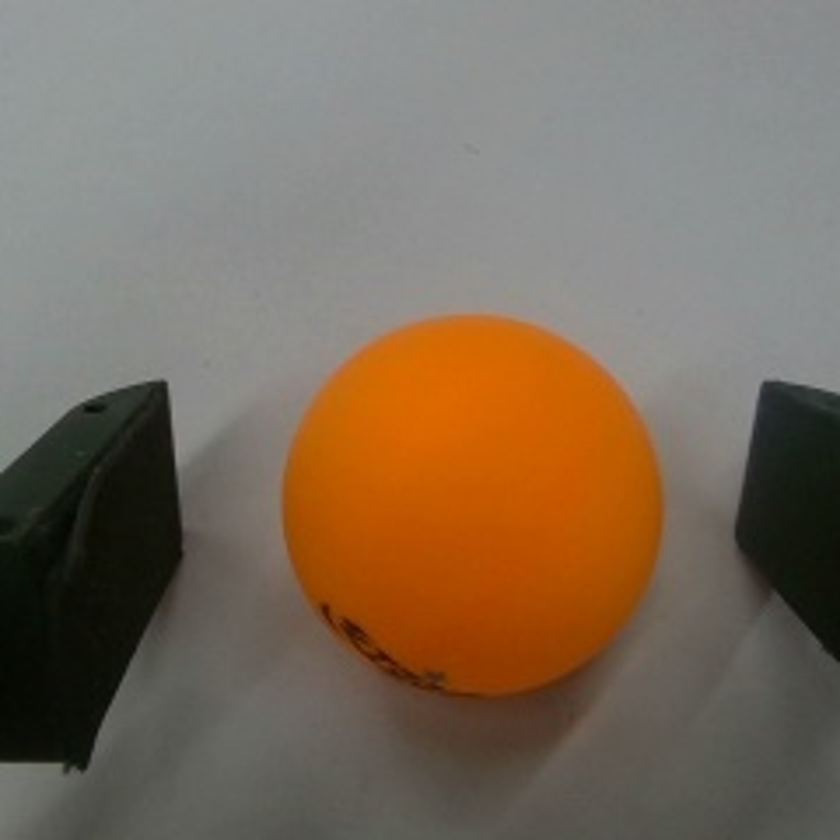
Side to side, the width of the orange ball is about 38 mm.
